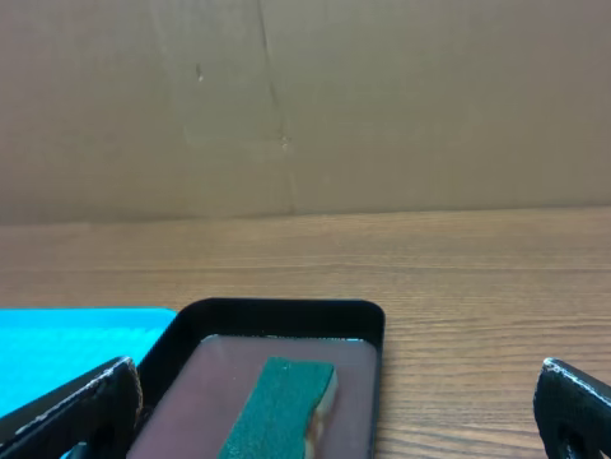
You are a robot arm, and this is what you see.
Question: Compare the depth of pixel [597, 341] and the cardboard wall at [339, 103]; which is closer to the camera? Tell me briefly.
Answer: pixel [597, 341]

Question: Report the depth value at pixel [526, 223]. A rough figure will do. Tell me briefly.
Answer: Roughly 53 cm.

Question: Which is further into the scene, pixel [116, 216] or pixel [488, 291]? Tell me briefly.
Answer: Pixel [116, 216] is further away.

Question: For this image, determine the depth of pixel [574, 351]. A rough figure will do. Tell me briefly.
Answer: 32 cm from the camera.

